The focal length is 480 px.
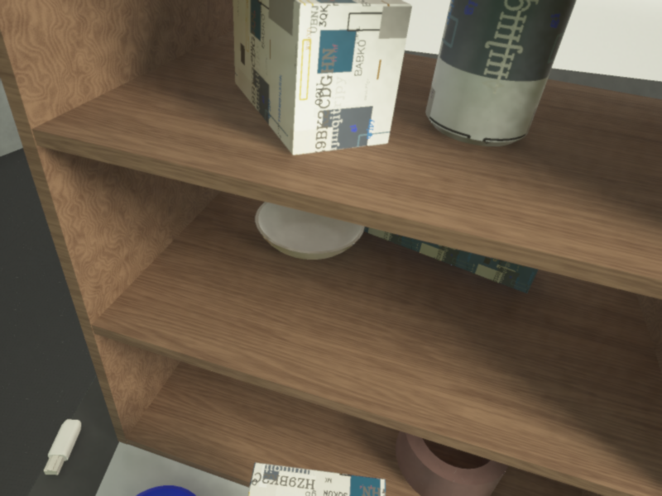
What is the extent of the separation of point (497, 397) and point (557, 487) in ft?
0.669

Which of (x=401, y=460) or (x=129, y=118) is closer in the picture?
(x=129, y=118)

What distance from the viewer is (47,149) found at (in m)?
0.295

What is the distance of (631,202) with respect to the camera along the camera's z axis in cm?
27.8

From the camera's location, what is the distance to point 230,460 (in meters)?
0.475

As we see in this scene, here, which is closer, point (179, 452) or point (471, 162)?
point (471, 162)

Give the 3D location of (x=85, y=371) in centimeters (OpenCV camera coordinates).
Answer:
(-72.8, 36.7, 143.1)

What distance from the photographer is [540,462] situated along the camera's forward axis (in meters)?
0.324

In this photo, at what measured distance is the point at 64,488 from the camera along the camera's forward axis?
17.73 inches

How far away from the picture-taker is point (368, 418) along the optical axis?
347 millimetres

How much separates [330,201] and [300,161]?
44 mm

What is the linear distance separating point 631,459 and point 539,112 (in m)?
0.261

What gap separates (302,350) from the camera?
1.248ft

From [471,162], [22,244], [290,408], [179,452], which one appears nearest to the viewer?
[471,162]

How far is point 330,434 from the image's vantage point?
0.507 metres

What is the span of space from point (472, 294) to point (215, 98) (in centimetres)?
28.4

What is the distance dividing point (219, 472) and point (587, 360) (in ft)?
1.146

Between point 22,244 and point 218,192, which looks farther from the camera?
point 22,244

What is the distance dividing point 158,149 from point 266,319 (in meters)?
0.178

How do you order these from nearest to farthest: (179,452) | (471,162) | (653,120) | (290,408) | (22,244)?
(471,162), (653,120), (179,452), (290,408), (22,244)

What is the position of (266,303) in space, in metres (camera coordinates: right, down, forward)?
(-0.056, 0.048, 0.418)

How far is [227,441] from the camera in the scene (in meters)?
0.490

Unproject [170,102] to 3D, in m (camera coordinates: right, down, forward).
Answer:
(-0.109, -0.099, 0.328)
